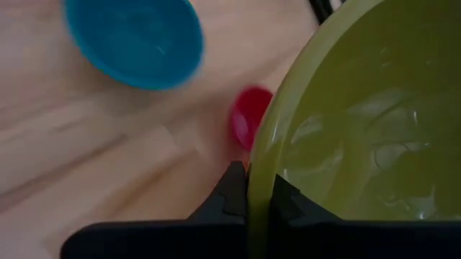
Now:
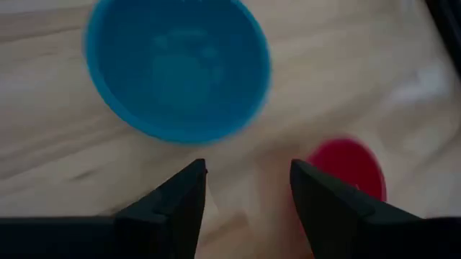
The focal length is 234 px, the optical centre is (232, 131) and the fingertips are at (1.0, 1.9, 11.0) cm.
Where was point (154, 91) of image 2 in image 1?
[117, 54]
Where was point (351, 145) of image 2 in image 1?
[258, 91]
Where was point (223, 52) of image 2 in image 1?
[167, 24]
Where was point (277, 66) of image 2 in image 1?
[208, 34]
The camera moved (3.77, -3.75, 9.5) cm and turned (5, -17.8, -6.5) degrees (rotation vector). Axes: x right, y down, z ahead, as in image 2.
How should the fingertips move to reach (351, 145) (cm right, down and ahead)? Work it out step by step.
Match in image 1: (258, 91)
Lens distortion: small
Corrected for the turn = (258, 91) rotated by (-5, 17.8, 6.5) degrees = (340, 117)
Disparity in y = 117 − 145 = -28 px
Pixels from centre = 117 − 131 = -14 px
Depth = (focal length × move down − pixels from centre × move ahead) ÷ disparity = (234 × (-3.75) − (-14) × 9.5) ÷ (-28) = (-877.5 − (-133)) ÷ (-28) = -744.5 ÷ (-28) = 26.6 cm
Right of the camera = (x − centre x) × depth ÷ focal length = (351 − 232) × 26.6 ÷ 234 = 13.5 cm
Down from the camera = (y − centre y) × depth ÷ focal length = (145 − 131) × 26.6 ÷ 234 = 1.6 cm
From the fingertips = (right, down, depth) − fingertips = (13.5, 1.6, 26.6) − (1.0, 1.9, 11.0) = (12.5, -0.3, 15.6) cm
Between the fingers? no
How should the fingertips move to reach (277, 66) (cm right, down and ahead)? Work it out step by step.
Match in image 1: (208, 34)
Lens distortion: small, but the shift is too small to rely on once the turn is undone
Depth ≈ 30.9 cm
Right of the camera = (x − centre x) × depth ÷ focal length = (277 − 232) × 30.9 ÷ 234 = 5.9 cm
Down from the camera = (y − centre y) × depth ÷ focal length = (66 − 131) × 30.9 ÷ 234 = -8.6 cm
From the fingertips = (right, down, depth) − fingertips = (5.9, -8.6, 30.9) − (1.0, 1.9, 11.0) = (4.9, -10.5, 19.9) cm
Between the fingers? no
